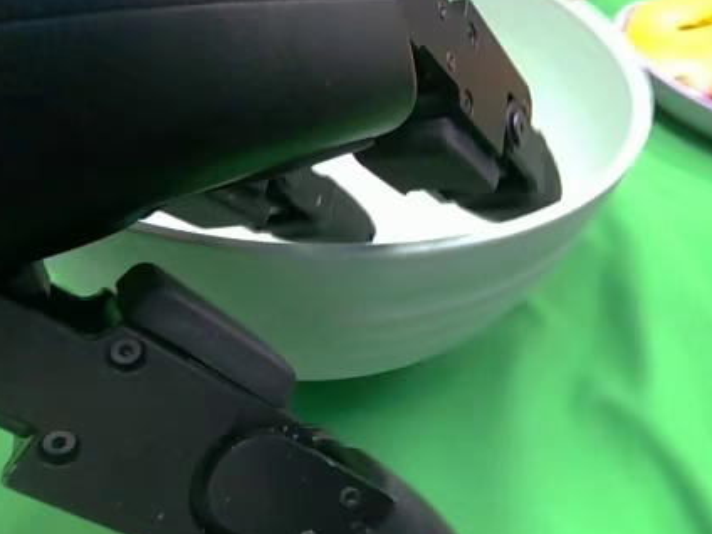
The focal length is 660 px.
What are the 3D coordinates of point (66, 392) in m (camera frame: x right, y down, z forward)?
(-0.029, 0.013, 0.070)

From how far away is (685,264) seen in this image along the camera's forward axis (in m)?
0.28

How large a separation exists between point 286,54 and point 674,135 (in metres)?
0.35

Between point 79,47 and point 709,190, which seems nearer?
point 79,47

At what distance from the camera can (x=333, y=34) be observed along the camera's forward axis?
7.1 centimetres

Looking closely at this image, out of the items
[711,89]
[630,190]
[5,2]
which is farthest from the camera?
[711,89]

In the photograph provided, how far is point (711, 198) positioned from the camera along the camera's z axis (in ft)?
1.05

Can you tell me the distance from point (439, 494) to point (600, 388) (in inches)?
2.94

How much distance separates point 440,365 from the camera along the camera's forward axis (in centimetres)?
23.0

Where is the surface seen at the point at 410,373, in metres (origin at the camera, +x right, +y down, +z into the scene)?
(0.019, 0.037, 0.227)

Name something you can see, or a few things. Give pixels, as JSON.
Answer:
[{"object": "bowl", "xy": [437, 284]}]

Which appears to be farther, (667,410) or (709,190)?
(709,190)

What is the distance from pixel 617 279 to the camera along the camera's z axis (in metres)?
0.27

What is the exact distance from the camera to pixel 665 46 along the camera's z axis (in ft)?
1.28

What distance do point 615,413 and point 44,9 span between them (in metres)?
0.21

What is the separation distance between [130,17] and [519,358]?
0.20m

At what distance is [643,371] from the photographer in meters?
0.23

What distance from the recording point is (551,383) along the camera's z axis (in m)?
0.23
